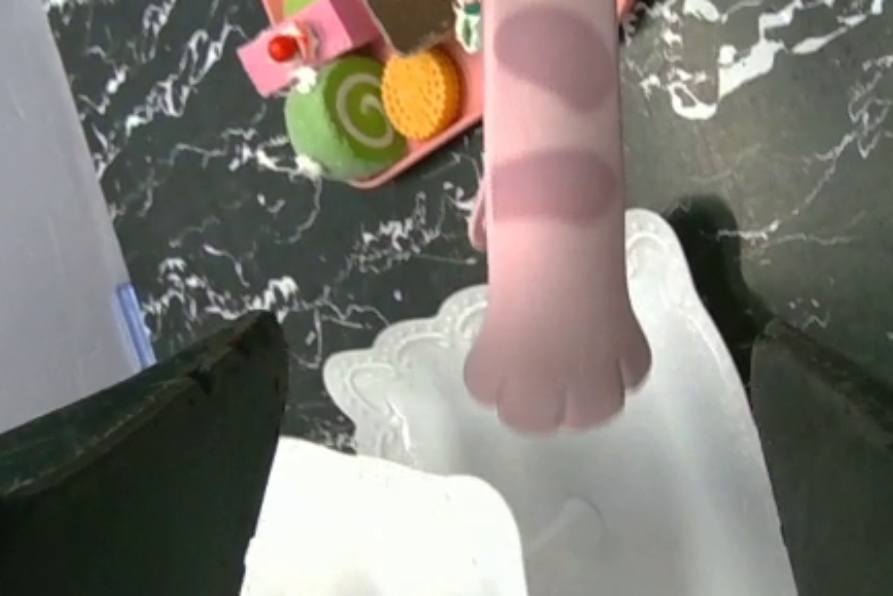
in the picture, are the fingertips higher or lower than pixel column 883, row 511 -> higher
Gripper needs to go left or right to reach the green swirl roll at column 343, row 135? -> left
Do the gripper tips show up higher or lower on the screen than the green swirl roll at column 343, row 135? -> lower
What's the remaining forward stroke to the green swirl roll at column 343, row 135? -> 22.7 cm
